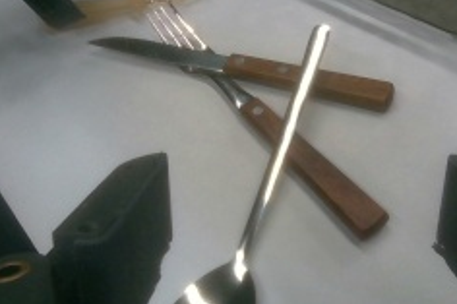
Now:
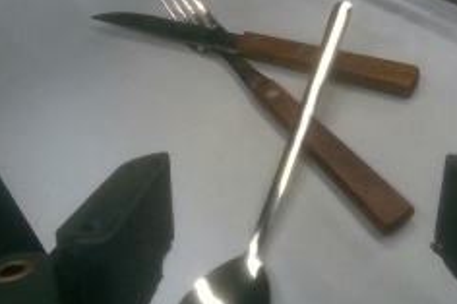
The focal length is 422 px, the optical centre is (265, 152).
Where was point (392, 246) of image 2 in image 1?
[369, 251]
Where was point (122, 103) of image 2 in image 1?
[117, 122]
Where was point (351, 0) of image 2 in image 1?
[331, 23]
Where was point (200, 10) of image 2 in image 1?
[190, 34]
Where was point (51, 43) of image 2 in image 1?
[49, 67]
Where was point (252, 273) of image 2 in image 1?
[239, 279]
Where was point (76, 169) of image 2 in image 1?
[73, 185]
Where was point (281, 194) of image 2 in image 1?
[266, 204]
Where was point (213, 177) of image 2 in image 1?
[203, 190]
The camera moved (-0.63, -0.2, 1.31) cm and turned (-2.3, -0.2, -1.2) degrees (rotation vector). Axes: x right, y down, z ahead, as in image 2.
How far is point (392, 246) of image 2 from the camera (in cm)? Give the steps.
Same point in image 1: (369, 251)
Lens distortion: small
With the camera's turn undone = (369, 251) rotated by (2.3, 0.2, 1.2) degrees = (368, 236)
Parallax in x = 368 - 392 = -24 px
Pixels from centre = 368 - 265 = 103 px
Depth = (focal length × move right - pixels from centre × move ahead) / parallax = (422 × (-0.63) - 103 × 1.31) / (-24) = (-265.86 - 134.93) / (-24) = -400.79 / (-24) = 16.7 cm
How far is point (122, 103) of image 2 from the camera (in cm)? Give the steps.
Same point in image 1: (117, 122)
Lens distortion: small
With the camera's turn undone = (117, 122) rotated by (2.3, 0.2, 1.2) degrees = (119, 102)
Parallax in x = 119 - 122 = -3 px, too small to triangulate
Depth ≈ 23.6 cm
